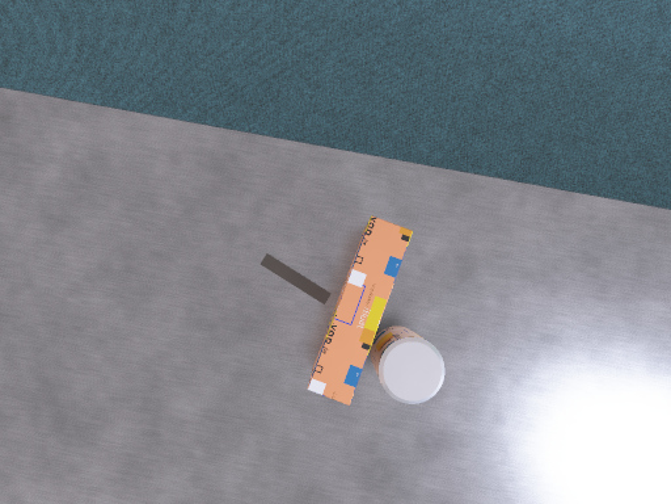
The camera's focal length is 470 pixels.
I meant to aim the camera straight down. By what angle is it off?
3°.

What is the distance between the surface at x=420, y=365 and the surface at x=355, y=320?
0.077 meters.

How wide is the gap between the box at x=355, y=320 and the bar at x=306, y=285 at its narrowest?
0.010 meters.

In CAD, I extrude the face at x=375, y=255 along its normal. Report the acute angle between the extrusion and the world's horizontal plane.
90°.

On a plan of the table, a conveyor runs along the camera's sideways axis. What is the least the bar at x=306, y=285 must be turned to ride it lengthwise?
32°.

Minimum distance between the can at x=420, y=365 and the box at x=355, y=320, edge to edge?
0.013 meters.

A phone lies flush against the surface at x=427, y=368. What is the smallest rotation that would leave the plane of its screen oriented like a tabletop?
0°.

